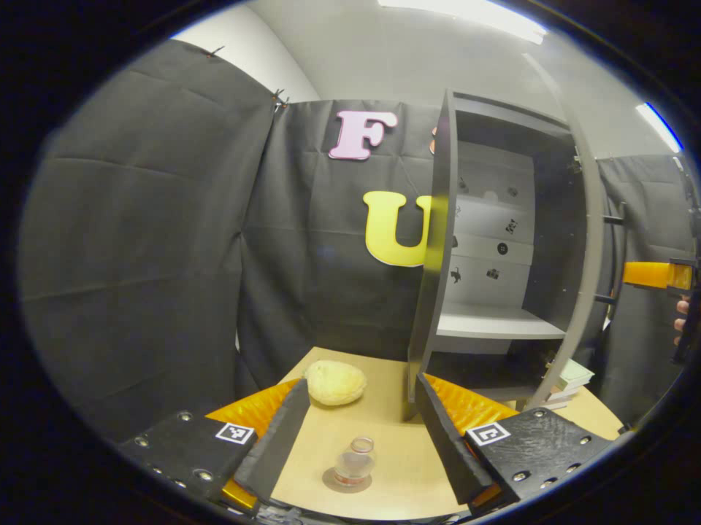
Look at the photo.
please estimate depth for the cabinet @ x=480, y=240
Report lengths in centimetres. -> ~68.3 centimetres
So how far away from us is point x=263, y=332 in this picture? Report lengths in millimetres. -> ~905 millimetres
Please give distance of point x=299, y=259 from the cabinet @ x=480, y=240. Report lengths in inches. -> ~26.4 inches
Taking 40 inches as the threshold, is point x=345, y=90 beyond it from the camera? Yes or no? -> Yes
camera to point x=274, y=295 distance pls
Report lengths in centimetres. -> ~91.9 centimetres
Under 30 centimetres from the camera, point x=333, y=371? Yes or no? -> No
